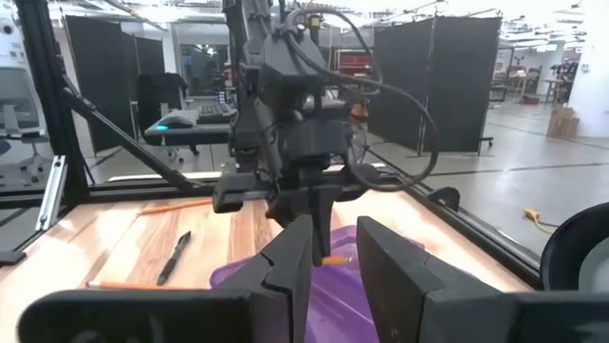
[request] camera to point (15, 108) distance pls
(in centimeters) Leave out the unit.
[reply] 282.2
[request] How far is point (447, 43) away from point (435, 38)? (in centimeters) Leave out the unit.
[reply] 15.7
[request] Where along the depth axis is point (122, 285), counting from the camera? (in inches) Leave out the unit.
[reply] 16.0
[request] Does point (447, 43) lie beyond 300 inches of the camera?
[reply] nope
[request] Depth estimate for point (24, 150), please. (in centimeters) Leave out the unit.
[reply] 309.0
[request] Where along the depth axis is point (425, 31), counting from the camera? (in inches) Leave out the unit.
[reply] 141.6
